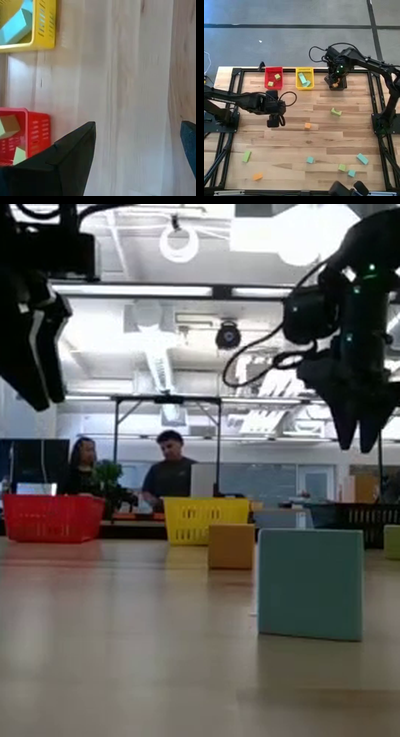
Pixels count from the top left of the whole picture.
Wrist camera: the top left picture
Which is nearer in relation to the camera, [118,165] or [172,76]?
[172,76]

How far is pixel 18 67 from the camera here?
0.34 meters

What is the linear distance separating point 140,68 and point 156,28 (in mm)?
58

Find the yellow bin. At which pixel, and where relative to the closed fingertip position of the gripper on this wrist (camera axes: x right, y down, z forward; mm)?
[9,24], offset (-171, -141, 209)

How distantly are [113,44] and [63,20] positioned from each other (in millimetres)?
101

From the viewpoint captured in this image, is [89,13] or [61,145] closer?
[61,145]

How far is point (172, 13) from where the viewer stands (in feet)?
0.71

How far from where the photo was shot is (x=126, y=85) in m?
0.24

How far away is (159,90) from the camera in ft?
0.73

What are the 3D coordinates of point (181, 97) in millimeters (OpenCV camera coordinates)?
(105, -1, 209)

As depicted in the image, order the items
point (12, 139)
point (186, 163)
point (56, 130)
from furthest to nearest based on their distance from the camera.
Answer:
1. point (12, 139)
2. point (56, 130)
3. point (186, 163)

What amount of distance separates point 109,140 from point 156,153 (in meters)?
0.07

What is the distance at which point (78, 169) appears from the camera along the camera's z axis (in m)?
0.08

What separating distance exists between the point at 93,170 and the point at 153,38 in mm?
208

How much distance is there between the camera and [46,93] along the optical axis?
313 mm

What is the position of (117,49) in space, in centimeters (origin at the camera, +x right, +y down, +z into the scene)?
(2.8, -6.9, 25.2)

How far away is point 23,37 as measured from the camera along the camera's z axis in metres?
0.32

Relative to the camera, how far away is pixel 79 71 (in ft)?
0.92
